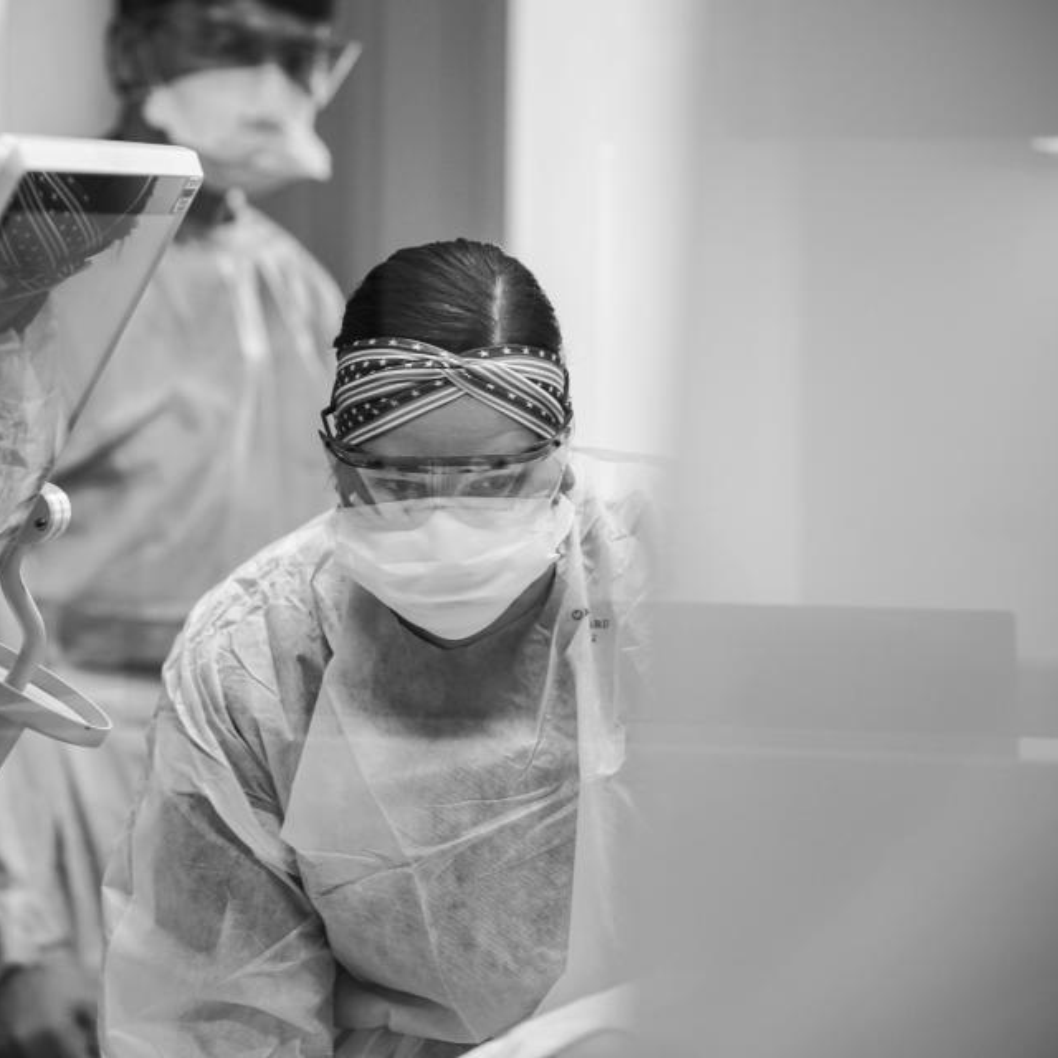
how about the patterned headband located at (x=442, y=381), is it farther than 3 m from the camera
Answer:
no
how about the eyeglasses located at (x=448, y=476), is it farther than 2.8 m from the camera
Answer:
no
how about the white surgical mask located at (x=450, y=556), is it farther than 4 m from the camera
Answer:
no
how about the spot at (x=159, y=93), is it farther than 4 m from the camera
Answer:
no
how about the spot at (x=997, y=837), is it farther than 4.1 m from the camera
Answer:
no
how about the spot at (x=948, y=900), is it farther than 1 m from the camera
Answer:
yes
